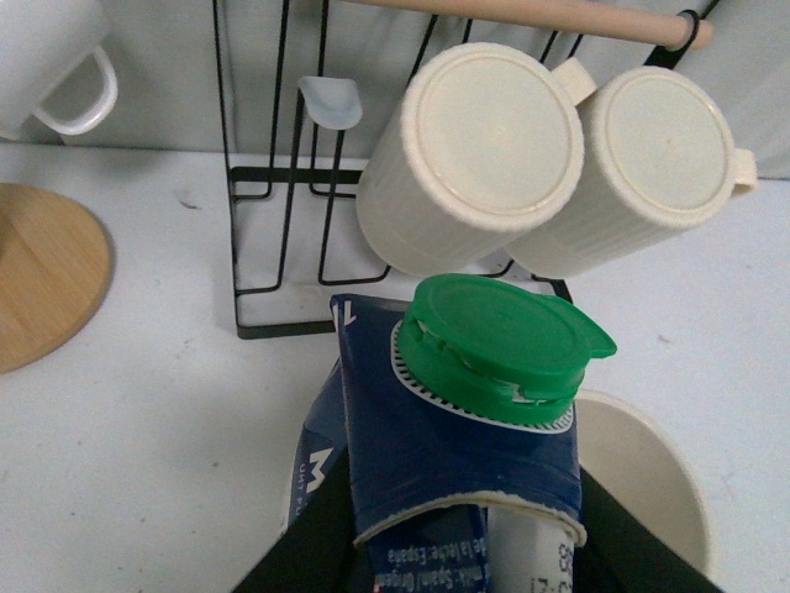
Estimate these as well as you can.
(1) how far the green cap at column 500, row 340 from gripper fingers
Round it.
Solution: 3 cm
